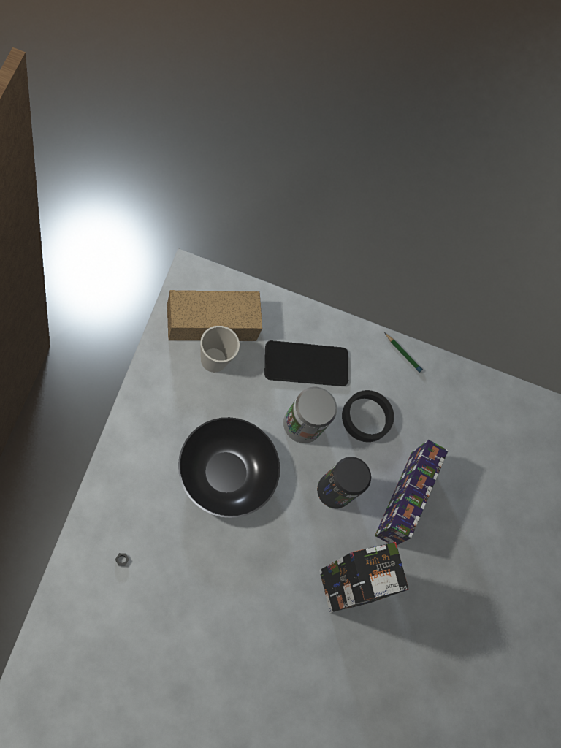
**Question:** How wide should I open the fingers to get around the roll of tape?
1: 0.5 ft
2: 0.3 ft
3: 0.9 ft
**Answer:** 2

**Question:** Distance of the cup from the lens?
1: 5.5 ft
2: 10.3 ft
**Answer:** 1

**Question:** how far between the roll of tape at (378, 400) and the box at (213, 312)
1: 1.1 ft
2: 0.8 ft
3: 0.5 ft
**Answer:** 1

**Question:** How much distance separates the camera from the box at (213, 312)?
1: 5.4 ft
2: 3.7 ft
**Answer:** 1

